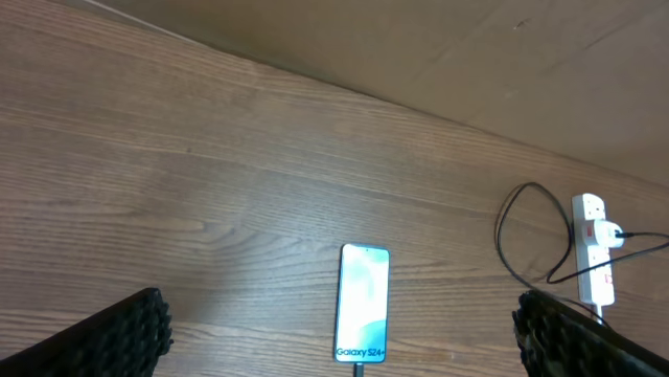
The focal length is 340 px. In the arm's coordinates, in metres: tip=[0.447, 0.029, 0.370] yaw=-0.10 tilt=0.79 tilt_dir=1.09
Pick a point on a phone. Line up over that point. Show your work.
Phone: at (361, 335)
Going straight down, the gripper lands at: (231, 285)
Offset right in the picture: about 0.179 m
Offset up in the picture: about -0.067 m
Picture right, in the arm's axes = (cos(yaw), sin(yaw)) = (cos(-0.10), sin(-0.10)) = (0.995, -0.100)
Picture up, in the arm's axes = (-sin(yaw), cos(yaw)) = (0.100, 0.995)
Move = offset right * picture right + offset up * picture up = 0.179 * (0.995, -0.100) + (-0.067) * (0.100, 0.995) = (0.171, -0.085) m
New position = tip + move = (0.447, 0.029) + (0.171, -0.085) = (0.618, -0.056) m
Length of the move = sqrt(0.171^2 + (-0.085)^2) = 0.191 m
Lined up to begin with (within 0.02 m)? 0.191 >= 0.02, so no
